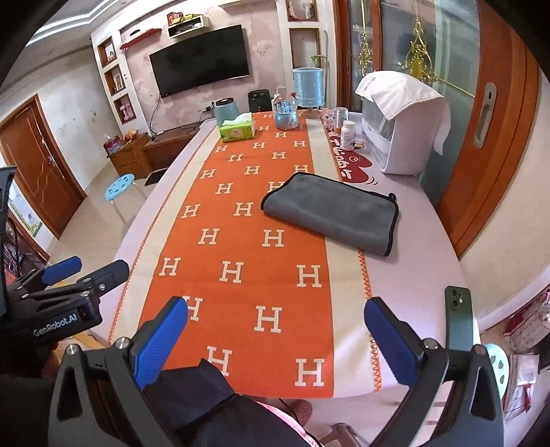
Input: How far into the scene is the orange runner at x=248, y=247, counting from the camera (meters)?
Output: 0.436
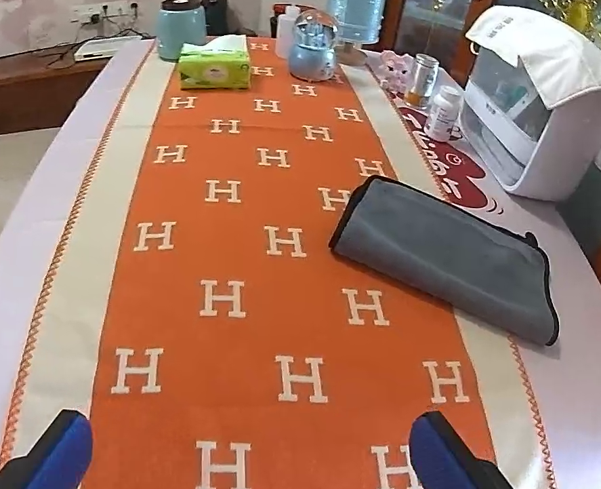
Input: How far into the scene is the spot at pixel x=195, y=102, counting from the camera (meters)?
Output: 0.707
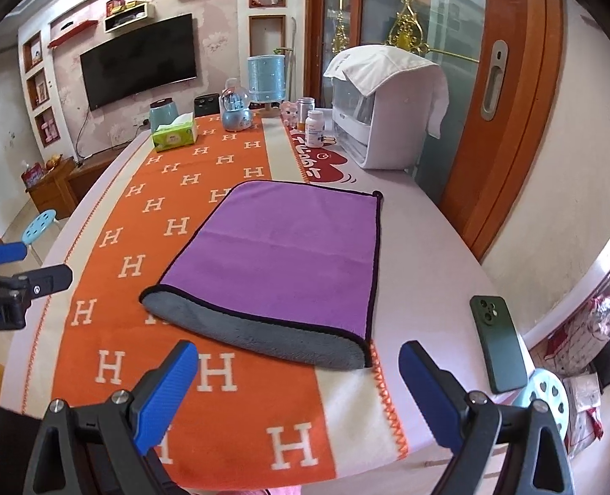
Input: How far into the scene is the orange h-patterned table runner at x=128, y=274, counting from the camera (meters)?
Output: 0.338
